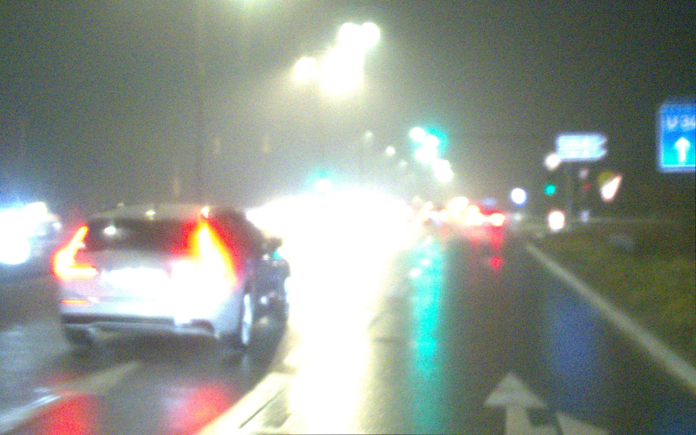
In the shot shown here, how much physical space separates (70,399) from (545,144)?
199ft

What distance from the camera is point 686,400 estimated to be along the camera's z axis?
10.1 meters

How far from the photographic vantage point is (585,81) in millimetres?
67955

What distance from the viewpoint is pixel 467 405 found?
970 centimetres

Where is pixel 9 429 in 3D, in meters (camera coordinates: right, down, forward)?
(-2.23, 1.42, 8.24)

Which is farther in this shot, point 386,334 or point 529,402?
point 386,334

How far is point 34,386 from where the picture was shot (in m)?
10.4

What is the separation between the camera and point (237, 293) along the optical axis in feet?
37.4

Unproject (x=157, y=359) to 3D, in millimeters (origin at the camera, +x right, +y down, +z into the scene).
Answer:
(-1681, 1298, 11086)

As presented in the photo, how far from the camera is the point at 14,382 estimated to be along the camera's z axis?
405 inches

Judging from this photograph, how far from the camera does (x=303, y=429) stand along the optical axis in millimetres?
8526

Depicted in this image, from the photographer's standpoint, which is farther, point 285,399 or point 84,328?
point 84,328

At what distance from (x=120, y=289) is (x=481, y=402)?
3.45 meters

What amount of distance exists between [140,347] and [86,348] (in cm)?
155

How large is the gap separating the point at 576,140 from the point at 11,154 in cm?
3063

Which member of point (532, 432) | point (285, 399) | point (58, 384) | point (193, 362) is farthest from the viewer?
point (193, 362)

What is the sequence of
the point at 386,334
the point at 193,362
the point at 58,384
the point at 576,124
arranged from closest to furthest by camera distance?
the point at 58,384
the point at 193,362
the point at 386,334
the point at 576,124

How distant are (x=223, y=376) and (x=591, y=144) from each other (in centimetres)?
5922

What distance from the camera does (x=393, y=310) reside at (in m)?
18.6

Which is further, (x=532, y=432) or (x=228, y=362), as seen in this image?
(x=228, y=362)

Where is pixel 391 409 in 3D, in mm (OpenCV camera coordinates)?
(344, 1470, 9341)

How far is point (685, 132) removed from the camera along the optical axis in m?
18.1

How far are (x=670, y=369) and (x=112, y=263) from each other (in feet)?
17.6
